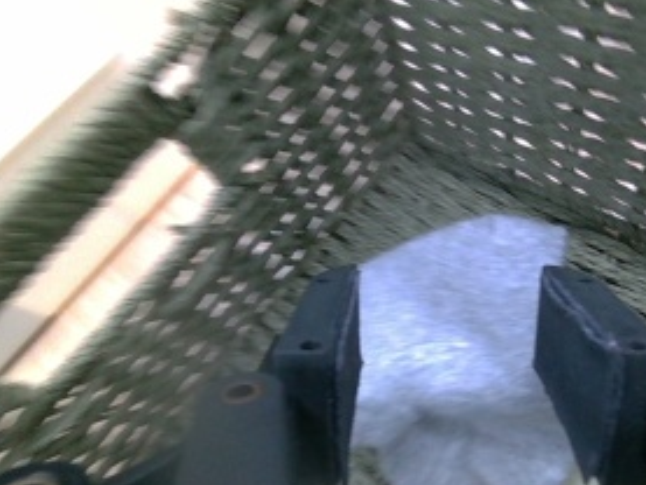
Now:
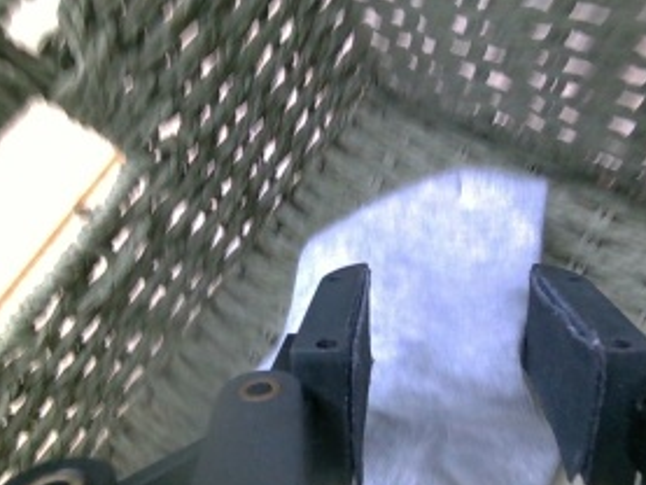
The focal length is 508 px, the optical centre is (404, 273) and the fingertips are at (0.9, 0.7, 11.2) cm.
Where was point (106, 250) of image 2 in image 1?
[188, 264]
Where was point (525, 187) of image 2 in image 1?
[548, 229]
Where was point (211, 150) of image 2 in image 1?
[277, 187]
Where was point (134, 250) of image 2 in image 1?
[212, 266]
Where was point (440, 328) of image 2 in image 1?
[481, 339]
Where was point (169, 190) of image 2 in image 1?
[244, 216]
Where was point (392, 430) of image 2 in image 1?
[426, 432]
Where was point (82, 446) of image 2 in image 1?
[139, 441]
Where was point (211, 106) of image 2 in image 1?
[282, 151]
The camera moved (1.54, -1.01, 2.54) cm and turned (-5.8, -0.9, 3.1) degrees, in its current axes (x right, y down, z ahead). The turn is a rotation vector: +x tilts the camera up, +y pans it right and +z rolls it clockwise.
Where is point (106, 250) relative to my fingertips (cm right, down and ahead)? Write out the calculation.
Same point in image 1: (188, 264)
Lens distortion: small
Without the rotation = (188, 264) rotated by (5.8, 0.9, -3.1) degrees = (195, 224)
Disparity in x = 195 − 106 = 89 px
Pixels from centre = 195 − 404 = -209 px
Depth = (focal length × move right − pixels from centre × move ahead) / disparity = (508 × 1.54 − (-209) × 2.54) / 89 = (782.32 − (-530.86)) / 89 = 1313.18 / 89 = 14.8 cm
Right of the camera = (x − centre x) × depth / focal length = (106 − 404) × 14.8 / 508 = -8.7 cm
Down from the camera = (y − centre y) × depth / focal length = (250 − 273) × 14.8 / 508 = -0.7 cm
Offset = (right, down, depth) − fingertips = (-8.7, -0.7, 14.8) − (0.9, 0.7, 11.2) = (-9.6, -1.4, 3.6) cm
Between the fingers? no
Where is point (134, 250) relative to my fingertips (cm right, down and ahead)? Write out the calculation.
Same point in image 1: (212, 266)
Lens distortion: small
Without the rotation = (212, 266) rotated by (5.8, 0.9, -3.1) degrees = (219, 225)
Disparity in x = 219 − 134 = 85 px
Pixels from centre = 219 − 404 = -185 px
Depth = (focal length × move right − pixels from centre × move ahead) / disparity = (508 × 1.54 − (-185) × 2.54) / 85 = (782.32 − (-469.9)) / 85 = 1252.22 / 85 = 14.7 cm
Right of the camera = (x − centre x) × depth / focal length = (134 − 404) × 14.7 / 508 = -7.8 cm
Down from the camera = (y − centre y) × depth / focal length = (250 − 273) × 14.7 / 508 = -0.7 cm
Offset = (right, down, depth) − fingertips = (-7.8, -0.7, 14.7) − (0.9, 0.7, 11.2) = (-8.7, -1.4, 3.5) cm
Between the fingers? no
